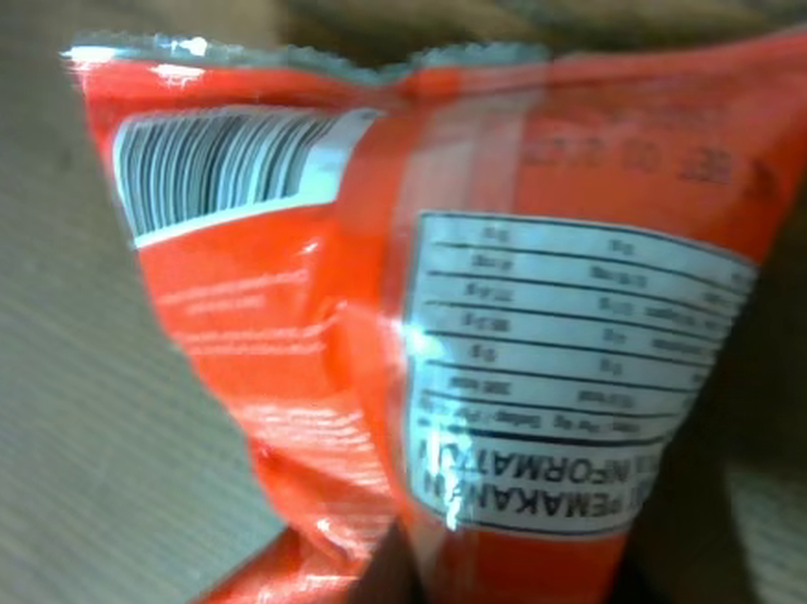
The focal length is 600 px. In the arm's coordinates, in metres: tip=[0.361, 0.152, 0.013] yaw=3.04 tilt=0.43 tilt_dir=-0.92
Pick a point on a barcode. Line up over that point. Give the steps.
Barcode: at (213, 165)
Where the gripper would land: (488, 549)
Offset right in the image ≈ -0.043 m
Offset up in the image ≈ 0.060 m
Image right, in the arm's axes = (cos(yaw), sin(yaw)) = (cos(3.04), sin(3.04)) = (-0.995, 0.101)
Image up, in the arm's axes = (-sin(yaw), cos(yaw)) = (-0.101, -0.995)
Move = offset right * image right + offset up * image up = -0.043 * (-0.995, 0.101) + 0.060 * (-0.101, -0.995) = (0.037, -0.064) m
New position = tip + move = (0.361, 0.152) + (0.037, -0.064) = (0.398, 0.088) m
Distance to move = sqrt(0.037^2 + (-0.064)^2) = 0.074 m
Already lined up (within 0.02 m)? 0.074 >= 0.02, so no
